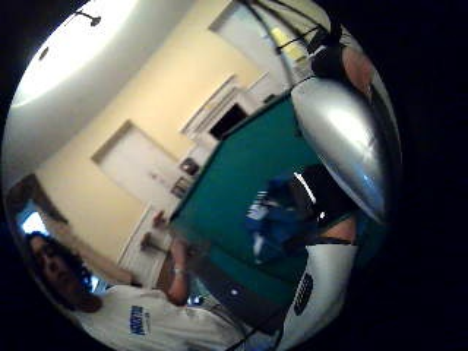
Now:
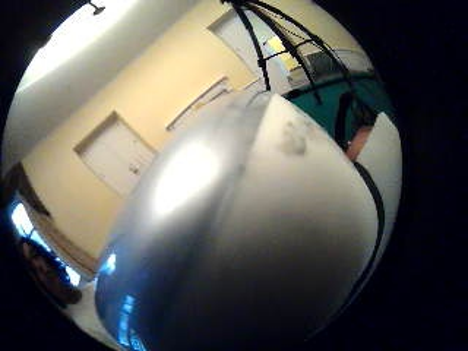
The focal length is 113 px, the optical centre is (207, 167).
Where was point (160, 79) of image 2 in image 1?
[170, 85]
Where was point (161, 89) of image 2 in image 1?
[172, 95]
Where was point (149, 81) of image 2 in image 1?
[160, 87]
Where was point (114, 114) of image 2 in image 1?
[128, 123]
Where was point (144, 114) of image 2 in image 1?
[158, 121]
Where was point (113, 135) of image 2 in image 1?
[129, 143]
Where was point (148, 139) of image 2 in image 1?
[164, 144]
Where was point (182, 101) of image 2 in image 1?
[194, 104]
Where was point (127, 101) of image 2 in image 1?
[141, 109]
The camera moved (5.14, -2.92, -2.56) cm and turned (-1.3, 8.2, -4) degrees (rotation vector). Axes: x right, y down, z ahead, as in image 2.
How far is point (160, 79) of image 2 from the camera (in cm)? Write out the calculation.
Same point in image 1: (170, 85)
Lens distortion: too large to triangulate
Estimated depth ≈ 205.2 cm
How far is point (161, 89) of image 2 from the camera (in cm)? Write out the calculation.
Same point in image 1: (172, 95)
Lens distortion: too large to triangulate
Estimated depth ≈ 215.8 cm
